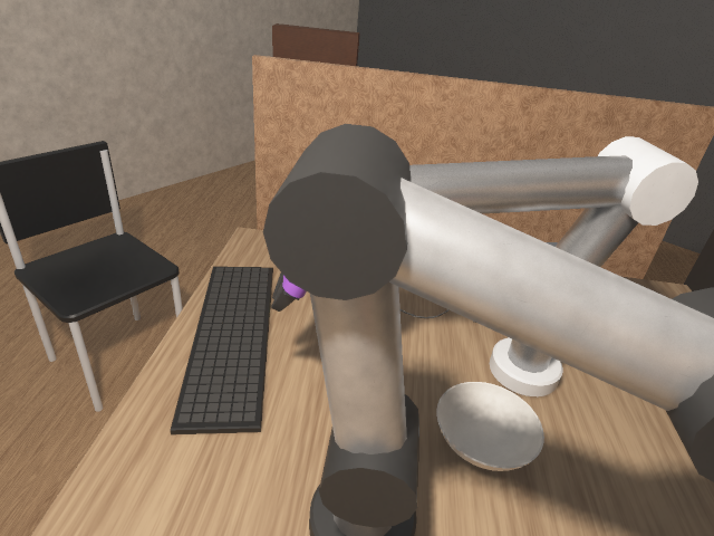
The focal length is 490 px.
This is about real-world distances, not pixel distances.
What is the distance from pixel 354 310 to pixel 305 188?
11.7 centimetres

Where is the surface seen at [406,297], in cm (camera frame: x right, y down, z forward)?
(10.7, 6.4, 105.4)

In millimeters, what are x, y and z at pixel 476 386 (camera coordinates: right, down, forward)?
(196, 194, 795)

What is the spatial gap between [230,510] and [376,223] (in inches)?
19.21

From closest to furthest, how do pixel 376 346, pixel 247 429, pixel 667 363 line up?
pixel 667 363 < pixel 376 346 < pixel 247 429

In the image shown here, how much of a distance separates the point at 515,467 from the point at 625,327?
1.320 ft

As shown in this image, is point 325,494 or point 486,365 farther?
point 486,365

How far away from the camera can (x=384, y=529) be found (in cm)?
57.4

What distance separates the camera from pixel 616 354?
342 millimetres

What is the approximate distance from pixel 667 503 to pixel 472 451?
0.909 ft

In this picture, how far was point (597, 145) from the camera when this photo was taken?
124.7 cm

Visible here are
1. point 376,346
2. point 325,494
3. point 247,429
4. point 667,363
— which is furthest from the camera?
point 247,429

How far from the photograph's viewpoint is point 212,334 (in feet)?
2.885

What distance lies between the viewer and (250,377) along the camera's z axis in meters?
0.800

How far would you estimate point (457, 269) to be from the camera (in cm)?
34.6

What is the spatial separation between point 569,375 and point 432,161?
2.195ft

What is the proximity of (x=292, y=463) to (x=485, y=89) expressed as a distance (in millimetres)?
972

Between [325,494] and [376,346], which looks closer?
[376,346]

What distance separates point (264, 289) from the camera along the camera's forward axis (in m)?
1.006

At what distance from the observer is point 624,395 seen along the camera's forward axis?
0.863m

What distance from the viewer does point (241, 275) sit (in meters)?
1.047

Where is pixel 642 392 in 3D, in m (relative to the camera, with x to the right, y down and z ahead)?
(0.209, 0.091, 0.357)
